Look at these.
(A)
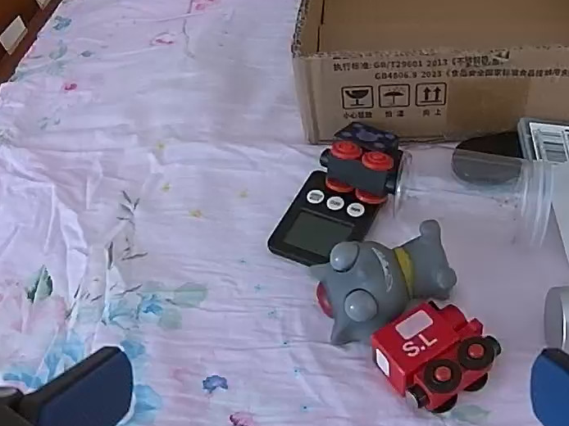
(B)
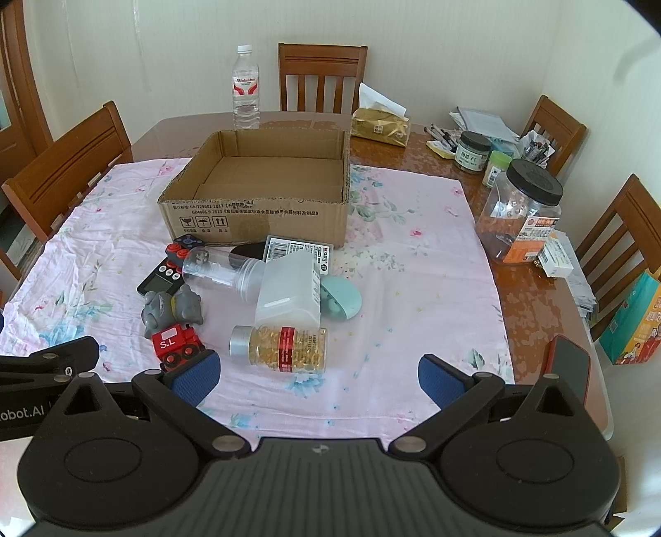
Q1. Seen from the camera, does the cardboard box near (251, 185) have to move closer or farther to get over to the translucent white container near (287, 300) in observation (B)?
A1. closer

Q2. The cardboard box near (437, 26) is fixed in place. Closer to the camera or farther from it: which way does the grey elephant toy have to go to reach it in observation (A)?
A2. farther

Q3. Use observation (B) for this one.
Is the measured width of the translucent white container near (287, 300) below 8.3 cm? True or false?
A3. true

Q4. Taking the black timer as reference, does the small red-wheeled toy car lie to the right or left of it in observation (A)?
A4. right

